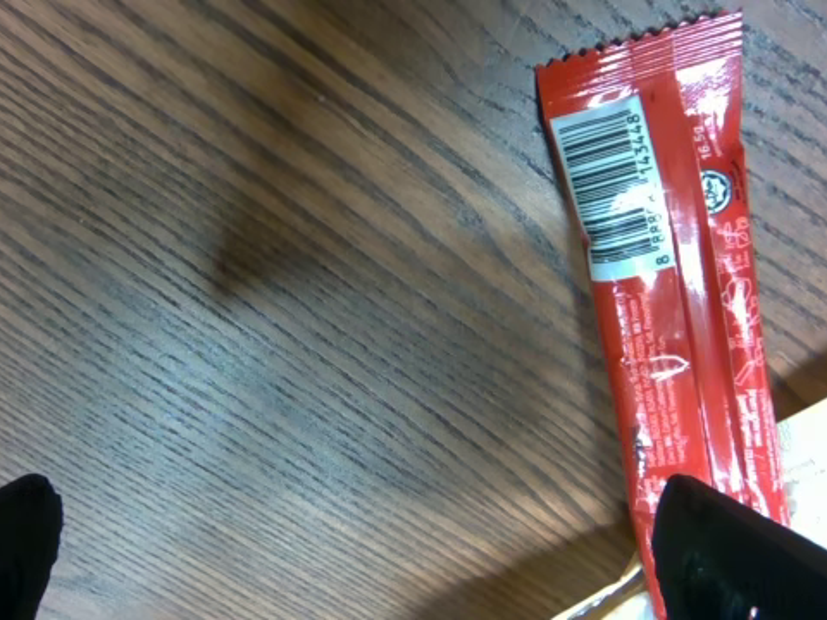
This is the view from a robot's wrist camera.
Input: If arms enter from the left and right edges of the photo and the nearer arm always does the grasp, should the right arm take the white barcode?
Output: yes
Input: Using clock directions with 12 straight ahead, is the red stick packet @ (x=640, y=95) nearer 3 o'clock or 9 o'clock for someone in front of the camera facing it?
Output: 9 o'clock
